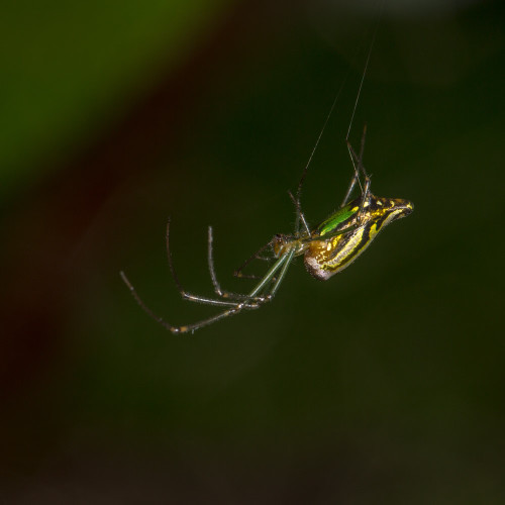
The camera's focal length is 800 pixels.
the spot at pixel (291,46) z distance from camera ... 6.1 cm.
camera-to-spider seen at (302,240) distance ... 5.6 cm.
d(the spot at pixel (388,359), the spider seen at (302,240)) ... 2.1 cm.
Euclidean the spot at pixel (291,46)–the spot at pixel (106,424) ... 3.7 cm.
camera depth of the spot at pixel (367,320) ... 6.9 cm.
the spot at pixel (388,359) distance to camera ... 7.2 cm.
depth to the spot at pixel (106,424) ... 7.2 cm.
